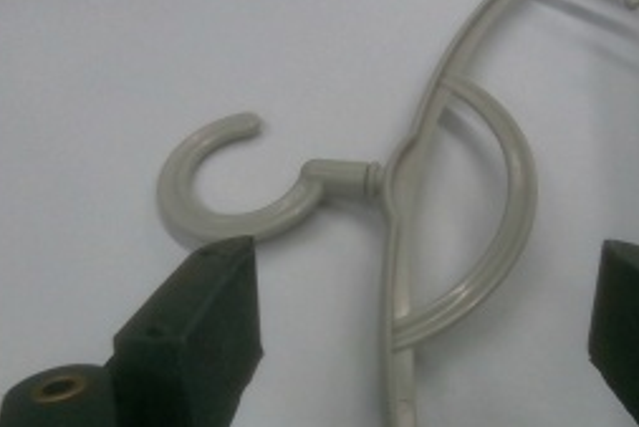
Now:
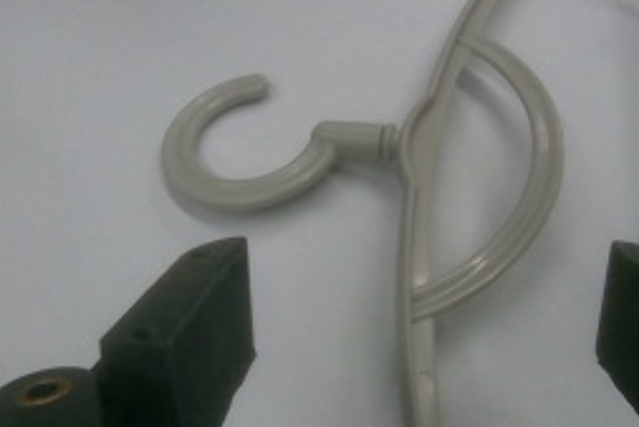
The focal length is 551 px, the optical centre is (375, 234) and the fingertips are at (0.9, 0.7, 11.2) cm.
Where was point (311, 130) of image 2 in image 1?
[300, 167]
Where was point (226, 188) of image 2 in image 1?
[219, 222]
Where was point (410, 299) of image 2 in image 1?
[391, 330]
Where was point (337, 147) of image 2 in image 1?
[324, 184]
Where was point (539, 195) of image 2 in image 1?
[515, 227]
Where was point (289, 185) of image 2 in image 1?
[279, 220]
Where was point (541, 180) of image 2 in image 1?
[517, 213]
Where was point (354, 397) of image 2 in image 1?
[339, 424]
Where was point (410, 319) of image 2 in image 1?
[391, 349]
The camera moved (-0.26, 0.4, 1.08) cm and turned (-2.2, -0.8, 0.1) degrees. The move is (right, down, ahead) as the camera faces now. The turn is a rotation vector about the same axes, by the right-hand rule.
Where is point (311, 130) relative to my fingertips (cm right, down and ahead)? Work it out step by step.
In image 1: (300, 167)
Lens distortion: small
With the camera's turn undone = (300, 167) rotated by (2.2, 0.8, -0.1) degrees = (307, 146)
Disparity in y = 146 - 130 = 16 px
Pixels from centre = 146 - 234 = -88 px
Depth = (focal length * move down - pixels from centre * move ahead) / disparity = (551 * 0.4 - (-88) * 1.08) / 16 = (220.4 - (-95.04)) / 16 = 315.44 / 16 = 19.7 cm
Right of the camera = (x - centre x) * depth / focal length = (311 - 375) * 19.7 / 551 = -2.3 cm
Down from the camera = (y - centre y) * depth / focal length = (130 - 234) * 19.7 / 551 = -3.7 cm
From the fingertips = (right, down, depth) - fingertips = (-2.3, -3.7, 19.7) - (0.9, 0.7, 11.2) = (-3.2, -4.4, 8.5) cm
Between the fingers? no
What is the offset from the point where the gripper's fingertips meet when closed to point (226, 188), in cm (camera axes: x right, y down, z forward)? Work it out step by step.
In image 1: (219, 222)
Lens distortion: small, but the parallax is too slight for a reliable depth
Depth by eye ~ 18.2 cm
Right of the camera = (x - centre x) * depth / focal length = (226 - 375) * 18.2 / 551 = -4.9 cm
Down from the camera = (y - centre y) * depth / focal length = (188 - 234) * 18.2 / 551 = -1.5 cm
From the fingertips = (right, down, depth) - fingertips = (-4.9, -1.5, 18.2) - (0.9, 0.7, 11.2) = (-5.8, -2.2, 7.0) cm
Between the fingers? no
